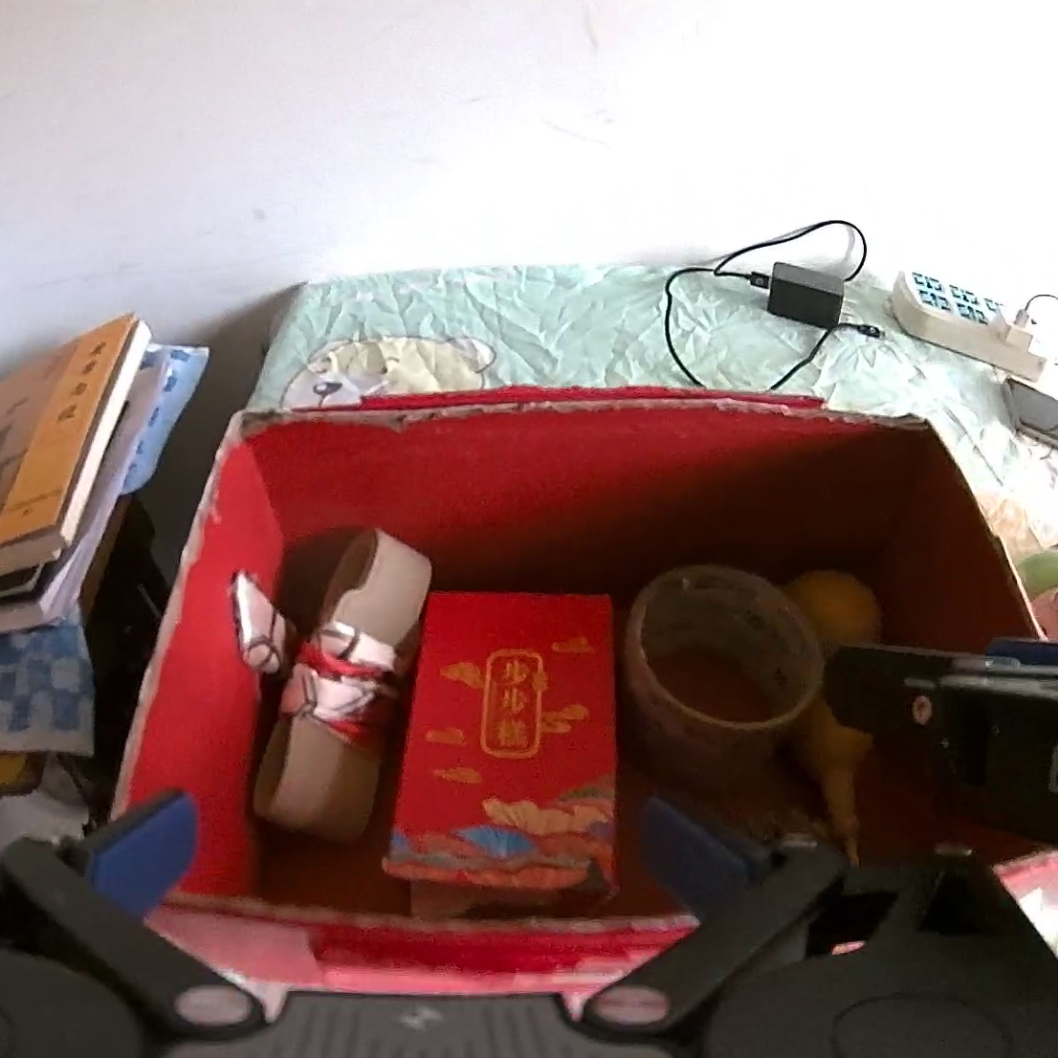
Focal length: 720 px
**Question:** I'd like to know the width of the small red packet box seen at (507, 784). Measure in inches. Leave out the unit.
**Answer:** 3.1

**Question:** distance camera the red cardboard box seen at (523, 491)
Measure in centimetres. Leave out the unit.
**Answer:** 28.3

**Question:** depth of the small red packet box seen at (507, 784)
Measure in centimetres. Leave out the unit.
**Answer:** 25.2

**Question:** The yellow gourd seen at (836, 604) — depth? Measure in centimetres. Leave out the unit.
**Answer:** 27.0

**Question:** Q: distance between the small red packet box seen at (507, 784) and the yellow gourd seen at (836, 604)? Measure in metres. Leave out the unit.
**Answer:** 0.162

